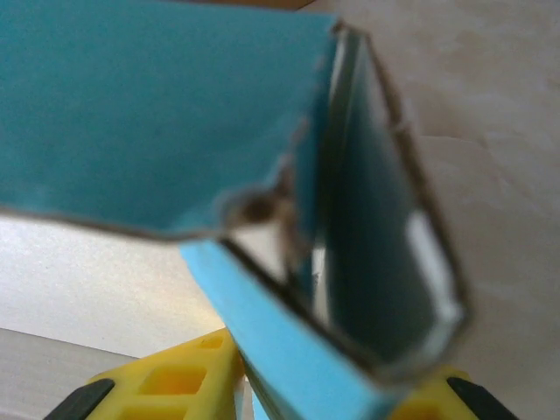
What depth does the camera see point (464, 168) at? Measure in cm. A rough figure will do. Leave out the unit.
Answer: 17
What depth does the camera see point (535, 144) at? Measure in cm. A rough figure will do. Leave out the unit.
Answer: 17
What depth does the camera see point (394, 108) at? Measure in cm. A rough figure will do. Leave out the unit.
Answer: 18
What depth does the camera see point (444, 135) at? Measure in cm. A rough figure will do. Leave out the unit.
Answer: 18
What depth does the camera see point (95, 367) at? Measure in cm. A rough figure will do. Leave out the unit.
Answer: 14
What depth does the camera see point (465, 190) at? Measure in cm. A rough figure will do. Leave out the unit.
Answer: 16
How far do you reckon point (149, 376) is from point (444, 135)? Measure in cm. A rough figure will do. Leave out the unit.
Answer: 17
